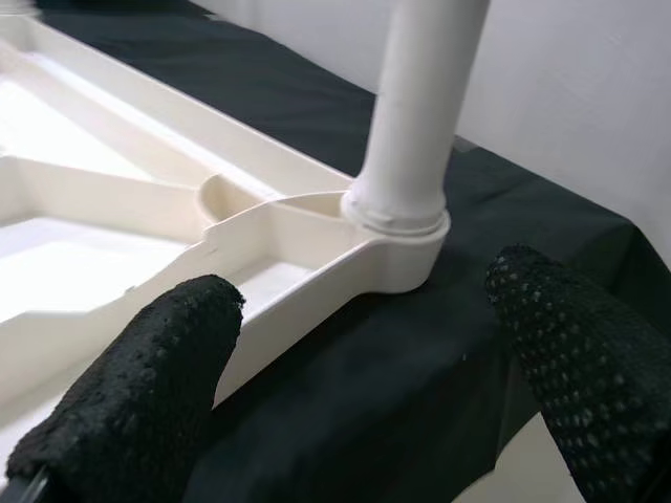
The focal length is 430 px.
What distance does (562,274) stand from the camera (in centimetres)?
8.6

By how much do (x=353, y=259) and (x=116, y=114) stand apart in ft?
0.587

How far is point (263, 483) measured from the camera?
0.132m

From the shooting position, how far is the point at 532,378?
0.080 meters

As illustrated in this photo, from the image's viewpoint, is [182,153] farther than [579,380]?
Yes

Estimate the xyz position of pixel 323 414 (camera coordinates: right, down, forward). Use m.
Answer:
(-0.006, 0.060, 0.154)

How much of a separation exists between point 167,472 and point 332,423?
0.096m

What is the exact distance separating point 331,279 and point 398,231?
1.57 inches

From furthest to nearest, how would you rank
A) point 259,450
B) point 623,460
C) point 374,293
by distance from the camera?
point 374,293
point 259,450
point 623,460

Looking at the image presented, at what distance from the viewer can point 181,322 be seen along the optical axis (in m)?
0.072

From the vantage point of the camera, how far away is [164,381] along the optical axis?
6.2 cm

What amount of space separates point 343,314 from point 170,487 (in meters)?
0.132

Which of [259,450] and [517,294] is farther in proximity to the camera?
[259,450]

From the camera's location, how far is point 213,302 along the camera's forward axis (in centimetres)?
8.5

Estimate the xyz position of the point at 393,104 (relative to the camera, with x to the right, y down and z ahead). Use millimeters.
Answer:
(21, -57, 167)

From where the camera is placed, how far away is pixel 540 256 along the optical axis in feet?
0.318

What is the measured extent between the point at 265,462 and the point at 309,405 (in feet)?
0.084

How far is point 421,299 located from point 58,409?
17.1 cm

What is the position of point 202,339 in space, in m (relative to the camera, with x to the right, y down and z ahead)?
(-0.024, 0.016, 0.076)

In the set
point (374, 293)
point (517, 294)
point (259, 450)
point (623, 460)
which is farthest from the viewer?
point (374, 293)

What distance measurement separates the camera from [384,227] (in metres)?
0.189

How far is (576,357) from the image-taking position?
68 millimetres

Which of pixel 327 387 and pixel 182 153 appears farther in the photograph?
pixel 182 153
